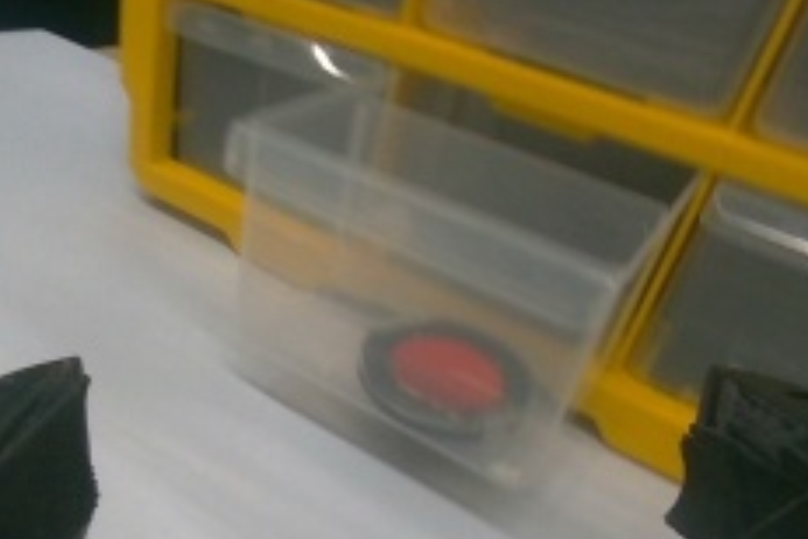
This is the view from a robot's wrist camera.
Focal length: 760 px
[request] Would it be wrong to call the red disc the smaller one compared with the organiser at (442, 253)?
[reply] No
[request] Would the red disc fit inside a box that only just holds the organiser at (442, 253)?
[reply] Yes
